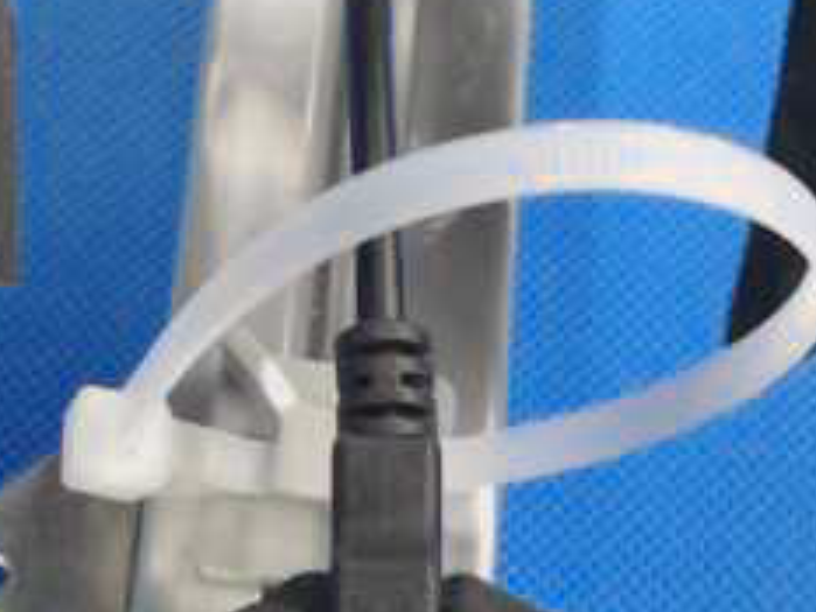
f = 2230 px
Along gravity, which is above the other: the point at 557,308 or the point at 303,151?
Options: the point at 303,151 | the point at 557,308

the point at 303,151

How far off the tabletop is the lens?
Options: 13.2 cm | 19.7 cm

19.7 cm

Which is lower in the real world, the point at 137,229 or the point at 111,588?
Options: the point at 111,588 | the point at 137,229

the point at 137,229

